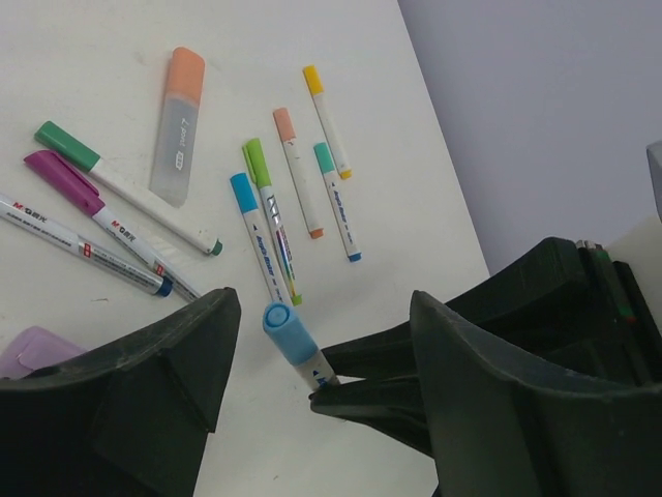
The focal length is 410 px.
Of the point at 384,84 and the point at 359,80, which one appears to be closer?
the point at 359,80

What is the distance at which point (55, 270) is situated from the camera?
0.210 meters

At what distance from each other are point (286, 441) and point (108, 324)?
152 mm

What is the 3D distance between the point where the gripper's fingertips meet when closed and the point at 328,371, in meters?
0.044

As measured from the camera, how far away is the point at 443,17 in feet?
2.246

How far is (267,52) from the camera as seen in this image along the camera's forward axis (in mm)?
383

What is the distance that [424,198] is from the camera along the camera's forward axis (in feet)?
1.862

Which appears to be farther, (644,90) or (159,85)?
(644,90)

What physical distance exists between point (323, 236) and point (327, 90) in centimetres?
17.5

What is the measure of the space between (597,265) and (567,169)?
0.572 metres

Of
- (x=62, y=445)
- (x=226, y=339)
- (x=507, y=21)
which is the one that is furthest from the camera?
(x=507, y=21)

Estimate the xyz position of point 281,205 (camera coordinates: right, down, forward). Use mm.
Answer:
(-46, -40, 350)

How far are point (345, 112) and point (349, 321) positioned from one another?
0.239 metres

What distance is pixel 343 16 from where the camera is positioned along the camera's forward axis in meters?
0.515

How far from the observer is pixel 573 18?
0.575 meters

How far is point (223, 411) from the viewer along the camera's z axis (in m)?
0.264

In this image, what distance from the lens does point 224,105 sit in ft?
1.073

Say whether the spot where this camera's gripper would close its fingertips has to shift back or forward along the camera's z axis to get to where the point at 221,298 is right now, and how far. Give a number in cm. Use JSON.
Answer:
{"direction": "back", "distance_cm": 2.0}

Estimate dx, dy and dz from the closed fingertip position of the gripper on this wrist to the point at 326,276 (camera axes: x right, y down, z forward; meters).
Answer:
(-0.004, 0.006, 0.223)

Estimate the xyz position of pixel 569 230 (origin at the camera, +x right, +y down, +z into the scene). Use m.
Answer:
(0.377, -0.035, 0.646)

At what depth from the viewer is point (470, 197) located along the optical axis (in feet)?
2.400

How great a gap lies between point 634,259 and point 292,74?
0.353m

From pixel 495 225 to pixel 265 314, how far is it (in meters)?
0.651

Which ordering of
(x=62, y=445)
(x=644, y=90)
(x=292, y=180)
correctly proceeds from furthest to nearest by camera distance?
(x=644, y=90) → (x=292, y=180) → (x=62, y=445)

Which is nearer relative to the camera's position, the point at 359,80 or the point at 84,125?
the point at 84,125

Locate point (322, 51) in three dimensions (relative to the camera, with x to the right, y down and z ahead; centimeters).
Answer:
(-1.5, -22.7, 45.5)

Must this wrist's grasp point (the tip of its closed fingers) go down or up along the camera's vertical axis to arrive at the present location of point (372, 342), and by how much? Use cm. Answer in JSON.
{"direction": "down", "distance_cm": 2.4}
